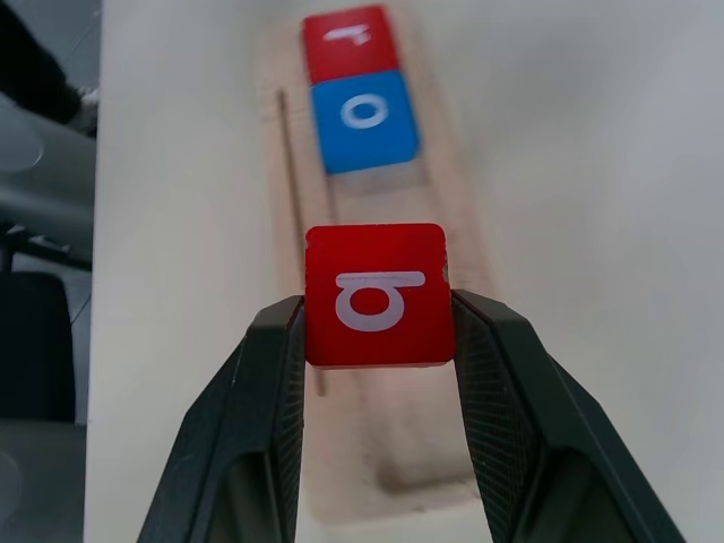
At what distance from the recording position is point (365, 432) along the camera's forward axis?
0.428 ft

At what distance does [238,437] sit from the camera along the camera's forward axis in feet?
0.19

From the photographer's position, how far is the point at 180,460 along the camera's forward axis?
58 mm

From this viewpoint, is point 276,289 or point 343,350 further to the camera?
point 276,289

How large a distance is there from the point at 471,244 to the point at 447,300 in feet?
0.18

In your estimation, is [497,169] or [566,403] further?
[497,169]

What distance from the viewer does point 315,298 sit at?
0.10m

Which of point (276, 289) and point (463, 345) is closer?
point (463, 345)

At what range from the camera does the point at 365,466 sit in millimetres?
128

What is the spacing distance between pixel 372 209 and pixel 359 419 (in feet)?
0.22

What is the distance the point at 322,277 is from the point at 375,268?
12mm

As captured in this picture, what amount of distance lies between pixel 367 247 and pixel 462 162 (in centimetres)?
7.7

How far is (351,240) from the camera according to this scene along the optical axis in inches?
3.96

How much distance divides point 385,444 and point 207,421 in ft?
0.26

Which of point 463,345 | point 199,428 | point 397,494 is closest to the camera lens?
point 199,428

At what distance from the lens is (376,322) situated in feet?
0.31

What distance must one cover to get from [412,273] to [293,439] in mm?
43

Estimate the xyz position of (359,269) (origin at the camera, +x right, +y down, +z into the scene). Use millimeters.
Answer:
(1, 0, 98)

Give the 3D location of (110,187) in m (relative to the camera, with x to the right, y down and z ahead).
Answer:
(-0.098, -0.033, 0.177)

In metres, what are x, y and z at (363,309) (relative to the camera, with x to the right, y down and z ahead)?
(0.002, 0.008, 0.095)

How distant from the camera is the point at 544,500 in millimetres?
61

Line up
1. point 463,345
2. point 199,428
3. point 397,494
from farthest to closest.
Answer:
point 397,494 > point 463,345 > point 199,428

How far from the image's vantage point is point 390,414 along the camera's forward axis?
13.2cm
